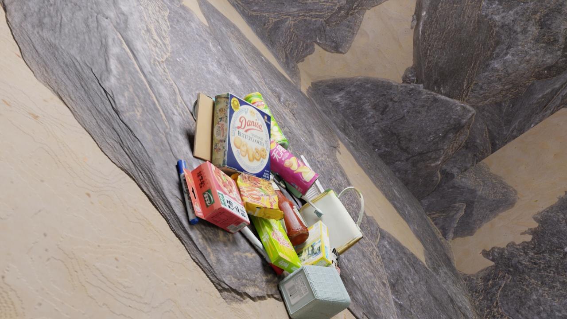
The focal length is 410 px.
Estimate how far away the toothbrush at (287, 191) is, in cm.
111.4
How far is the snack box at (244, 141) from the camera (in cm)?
98.4
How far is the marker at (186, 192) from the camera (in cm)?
75.3
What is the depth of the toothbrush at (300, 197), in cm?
112.4
